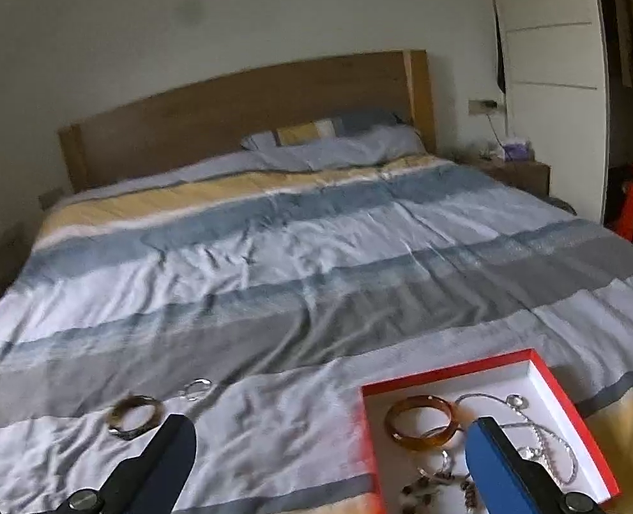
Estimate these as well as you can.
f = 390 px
[INFO] the surface at (x=193, y=279) compared to the surface at (x=197, y=44), nearer: the surface at (x=193, y=279)
[INFO] the surface at (x=251, y=254) distance to camera: 88 cm
[INFO] the surface at (x=383, y=149) distance from viewpoint: 159 cm
[INFO] range to the surface at (x=479, y=513): 27 cm
[INFO] the surface at (x=311, y=147) distance to camera: 164 cm
[INFO] lens-to-surface at (x=517, y=287) distance: 57 cm
[INFO] straight-line distance the surface at (x=311, y=147) to the surface at (x=479, y=513): 154 cm
